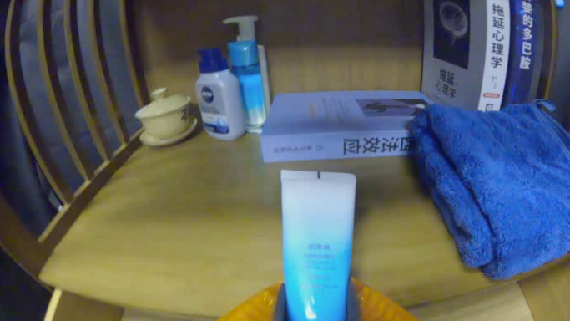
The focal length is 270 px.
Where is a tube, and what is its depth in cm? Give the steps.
Location: (315, 191)
Edge pixels: (284, 263), (349, 263)
Apparent size = 349 - 284 = 65 px
Real size ~ 3.1 cm
Distance from the camera = focal length * real size / apparent size = 270 * 3.1 / 65 = 12.9 cm
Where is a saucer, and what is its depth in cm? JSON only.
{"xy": [148, 139], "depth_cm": 33.3}
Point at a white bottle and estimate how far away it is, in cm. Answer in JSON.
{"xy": [215, 84], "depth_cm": 29.9}
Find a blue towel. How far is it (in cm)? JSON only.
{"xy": [523, 197], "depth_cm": 13.3}
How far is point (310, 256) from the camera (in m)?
0.12
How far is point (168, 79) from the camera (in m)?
0.36
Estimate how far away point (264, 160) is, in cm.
28.9
